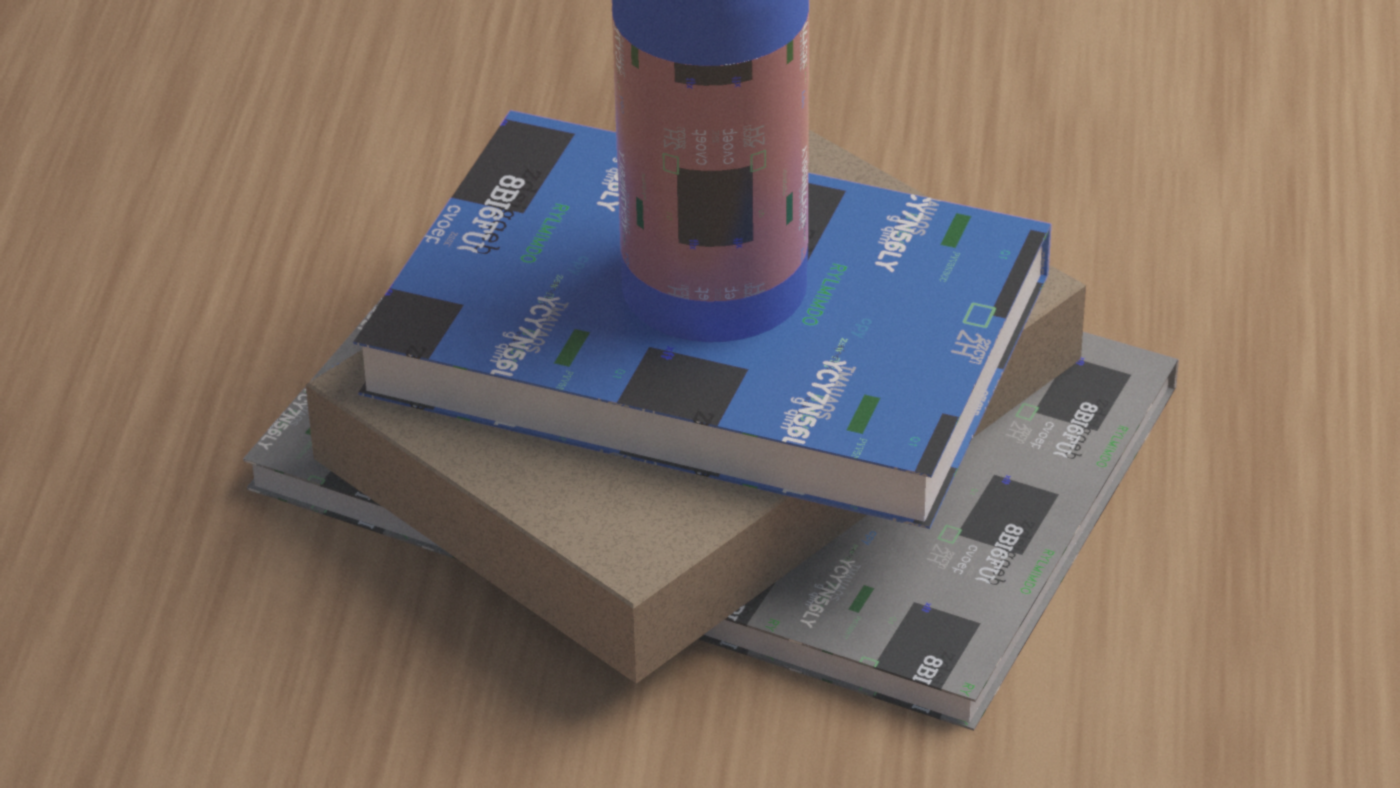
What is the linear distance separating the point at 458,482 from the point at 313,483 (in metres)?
0.065

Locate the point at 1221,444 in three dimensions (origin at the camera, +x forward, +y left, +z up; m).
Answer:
(1.082, -0.155, -0.015)

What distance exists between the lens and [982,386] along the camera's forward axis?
1030 mm

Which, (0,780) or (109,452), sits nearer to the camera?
(0,780)

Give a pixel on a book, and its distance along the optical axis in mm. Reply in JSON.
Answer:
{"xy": [730, 411], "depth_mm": 1002}

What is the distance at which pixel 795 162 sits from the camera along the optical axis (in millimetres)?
999

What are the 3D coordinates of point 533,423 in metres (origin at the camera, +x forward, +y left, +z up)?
(1.024, 0.047, -0.008)

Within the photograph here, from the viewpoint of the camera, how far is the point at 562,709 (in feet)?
3.291

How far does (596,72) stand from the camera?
1.230m

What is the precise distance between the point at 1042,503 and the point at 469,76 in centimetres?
29.0

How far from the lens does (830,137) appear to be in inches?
47.25

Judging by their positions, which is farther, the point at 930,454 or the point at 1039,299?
the point at 1039,299

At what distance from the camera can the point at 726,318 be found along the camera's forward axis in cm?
101.9

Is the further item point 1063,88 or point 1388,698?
point 1063,88

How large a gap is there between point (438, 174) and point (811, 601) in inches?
9.63

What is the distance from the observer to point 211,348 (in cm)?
112.3

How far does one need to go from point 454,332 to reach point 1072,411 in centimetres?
18.7

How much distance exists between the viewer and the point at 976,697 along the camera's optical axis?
0.987 m
